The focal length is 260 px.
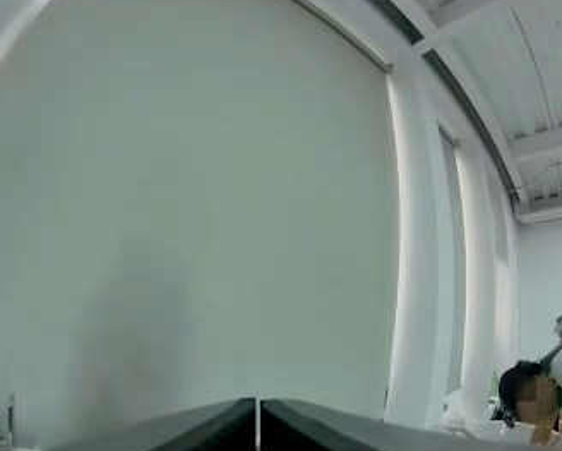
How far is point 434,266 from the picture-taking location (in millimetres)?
1064

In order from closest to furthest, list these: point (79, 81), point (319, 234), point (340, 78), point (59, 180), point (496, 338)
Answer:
point (59, 180) → point (79, 81) → point (319, 234) → point (340, 78) → point (496, 338)

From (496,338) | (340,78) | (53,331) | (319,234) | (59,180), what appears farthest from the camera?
(496,338)

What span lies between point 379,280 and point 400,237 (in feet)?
0.93

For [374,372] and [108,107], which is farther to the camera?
[374,372]

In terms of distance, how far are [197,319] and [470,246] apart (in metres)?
2.10

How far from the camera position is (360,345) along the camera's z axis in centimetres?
89.8

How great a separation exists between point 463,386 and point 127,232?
2.27m

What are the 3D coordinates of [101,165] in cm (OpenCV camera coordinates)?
(-41.2, -15.7, 53.4)

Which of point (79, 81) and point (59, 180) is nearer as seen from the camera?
point (59, 180)

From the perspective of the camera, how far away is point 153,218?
0.58 meters

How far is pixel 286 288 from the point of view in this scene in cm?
75.4

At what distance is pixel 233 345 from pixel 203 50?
3.011ft

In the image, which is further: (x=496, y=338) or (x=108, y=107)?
(x=496, y=338)

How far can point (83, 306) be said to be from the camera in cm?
44.0

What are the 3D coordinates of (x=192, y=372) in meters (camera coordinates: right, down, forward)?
(-0.213, 0.353, 0.535)

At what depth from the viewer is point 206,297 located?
60.6cm

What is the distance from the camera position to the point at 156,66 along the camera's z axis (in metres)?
0.67

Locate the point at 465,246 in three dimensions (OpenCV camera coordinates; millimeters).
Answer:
(1437, 108, 1818)

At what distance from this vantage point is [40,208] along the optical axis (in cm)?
43.4

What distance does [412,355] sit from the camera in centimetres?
98.4

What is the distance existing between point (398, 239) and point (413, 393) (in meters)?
0.70

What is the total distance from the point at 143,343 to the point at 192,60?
82.8 centimetres
